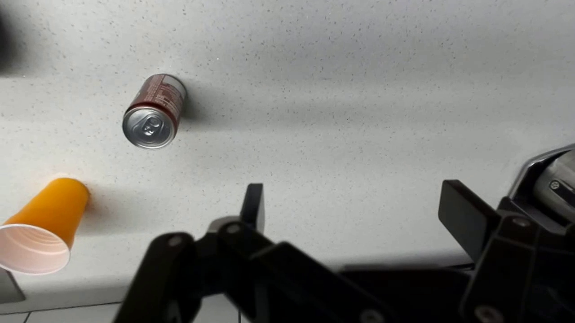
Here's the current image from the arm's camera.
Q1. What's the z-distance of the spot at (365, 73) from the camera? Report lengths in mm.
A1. Approximately 460 mm

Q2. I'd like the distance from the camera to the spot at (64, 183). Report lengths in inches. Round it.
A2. Approximately 19 in

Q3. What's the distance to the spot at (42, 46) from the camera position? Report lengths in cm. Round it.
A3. Approximately 39 cm

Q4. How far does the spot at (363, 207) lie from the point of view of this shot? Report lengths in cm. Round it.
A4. Approximately 61 cm

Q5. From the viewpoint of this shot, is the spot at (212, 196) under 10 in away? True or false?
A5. False

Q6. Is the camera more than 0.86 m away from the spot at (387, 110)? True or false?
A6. False

